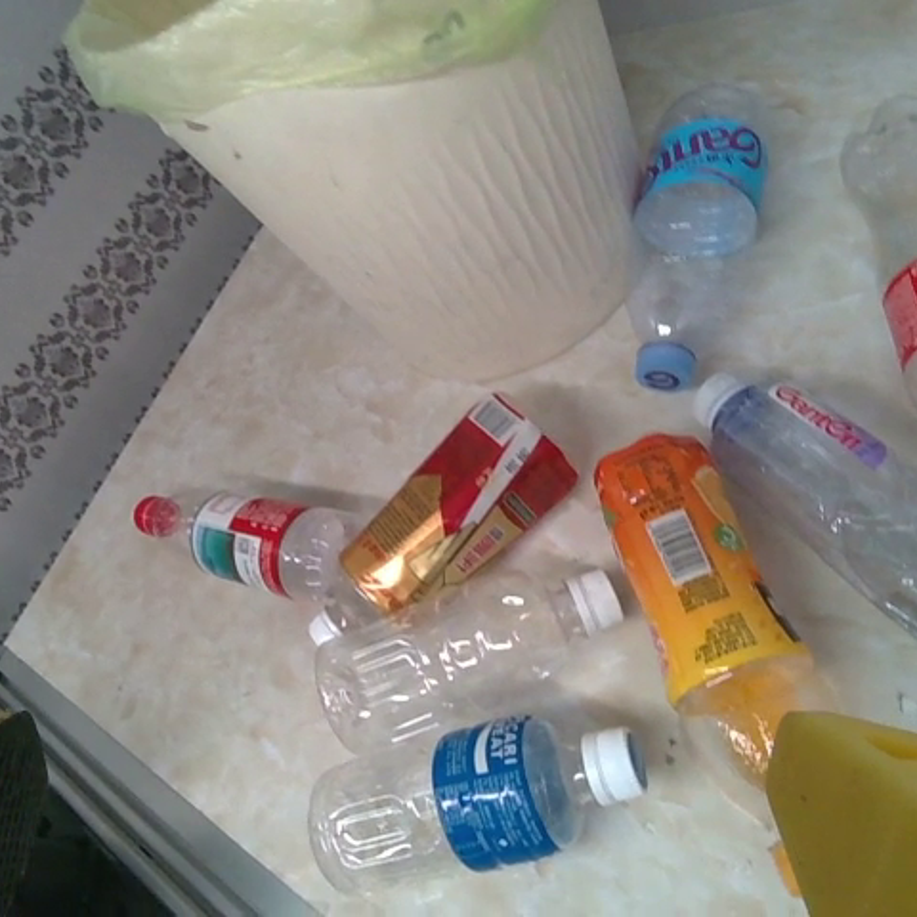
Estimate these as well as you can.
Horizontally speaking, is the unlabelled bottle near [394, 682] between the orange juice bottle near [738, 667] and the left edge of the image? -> Yes.
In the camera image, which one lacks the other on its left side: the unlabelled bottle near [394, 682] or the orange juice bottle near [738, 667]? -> The unlabelled bottle.
